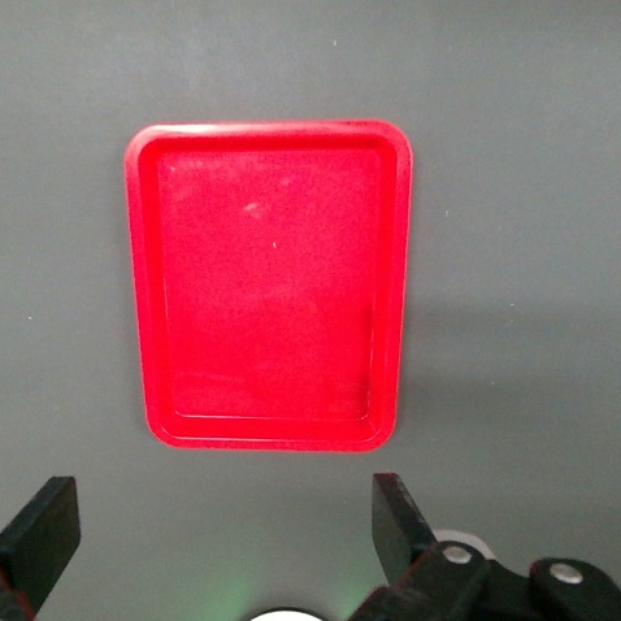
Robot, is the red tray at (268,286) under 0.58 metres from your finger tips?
yes
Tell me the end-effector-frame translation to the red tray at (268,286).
0.020 metres to the right, then 0.063 metres up, then 0.364 metres forward
